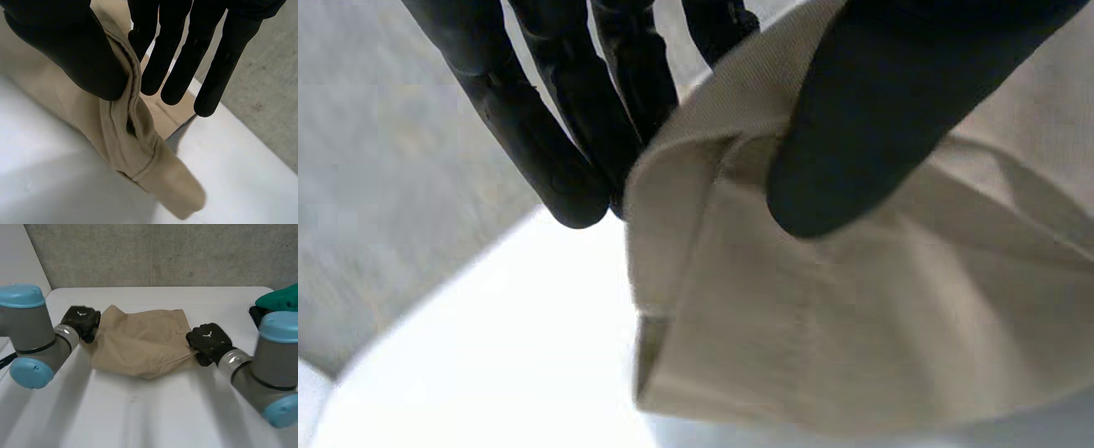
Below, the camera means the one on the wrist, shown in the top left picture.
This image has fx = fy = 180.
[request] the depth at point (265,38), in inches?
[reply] 21.4 inches
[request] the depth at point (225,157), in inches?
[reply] 17.4 inches
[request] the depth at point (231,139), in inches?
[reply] 19.9 inches
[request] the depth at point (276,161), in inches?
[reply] 21.1 inches
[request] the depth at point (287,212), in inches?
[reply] 16.3 inches
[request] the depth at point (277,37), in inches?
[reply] 20.8 inches
